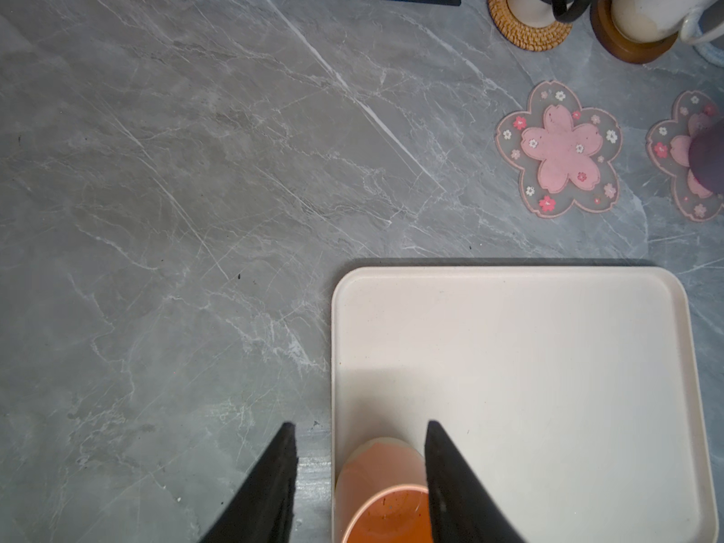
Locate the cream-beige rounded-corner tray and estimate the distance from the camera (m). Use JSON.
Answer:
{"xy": [525, 376], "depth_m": 0.312}

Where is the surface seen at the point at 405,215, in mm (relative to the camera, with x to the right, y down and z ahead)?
(45, -56, 320)

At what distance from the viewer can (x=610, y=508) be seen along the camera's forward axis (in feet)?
1.005

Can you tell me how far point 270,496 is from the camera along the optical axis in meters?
0.069

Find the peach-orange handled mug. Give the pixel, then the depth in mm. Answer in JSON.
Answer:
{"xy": [381, 493], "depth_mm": 196}

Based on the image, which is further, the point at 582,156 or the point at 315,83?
the point at 582,156

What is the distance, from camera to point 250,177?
30.7 cm

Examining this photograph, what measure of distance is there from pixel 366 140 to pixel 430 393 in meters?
0.252

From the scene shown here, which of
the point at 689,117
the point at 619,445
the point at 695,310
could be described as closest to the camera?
the point at 619,445

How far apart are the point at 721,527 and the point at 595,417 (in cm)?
17.1

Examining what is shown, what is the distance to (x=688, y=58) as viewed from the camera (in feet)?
1.257

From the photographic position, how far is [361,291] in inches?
11.91

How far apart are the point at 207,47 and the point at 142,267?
0.224m

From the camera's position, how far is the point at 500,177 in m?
0.336

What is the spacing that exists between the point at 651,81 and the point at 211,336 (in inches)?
22.70

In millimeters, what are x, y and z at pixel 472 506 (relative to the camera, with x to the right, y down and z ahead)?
(23, 45, 63)

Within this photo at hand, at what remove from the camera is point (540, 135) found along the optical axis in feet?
1.134

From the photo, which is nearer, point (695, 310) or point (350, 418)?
point (350, 418)

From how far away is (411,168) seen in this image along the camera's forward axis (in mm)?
326

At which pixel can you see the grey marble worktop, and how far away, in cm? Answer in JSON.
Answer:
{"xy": [126, 188], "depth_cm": 29.3}
